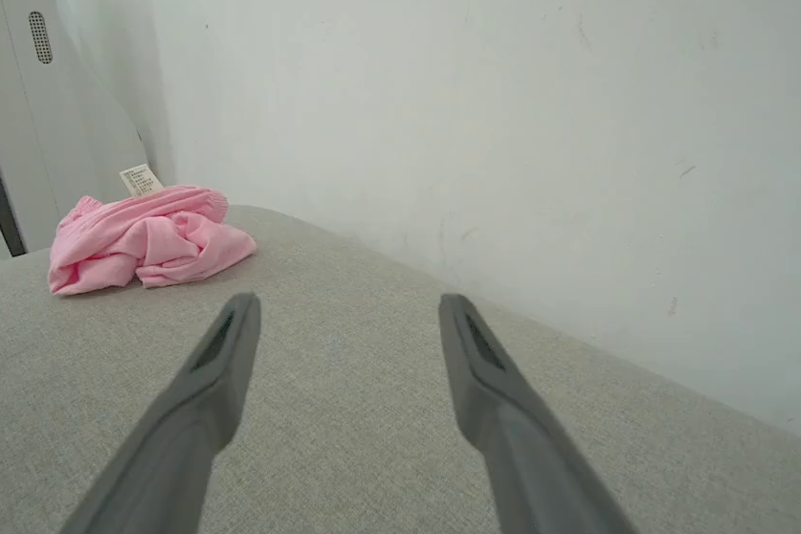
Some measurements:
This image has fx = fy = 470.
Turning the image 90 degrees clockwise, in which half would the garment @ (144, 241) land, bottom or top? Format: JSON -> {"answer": "top"}
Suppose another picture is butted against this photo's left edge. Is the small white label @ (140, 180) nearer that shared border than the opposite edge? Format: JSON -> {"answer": "yes"}
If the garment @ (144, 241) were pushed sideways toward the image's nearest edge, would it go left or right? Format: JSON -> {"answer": "left"}
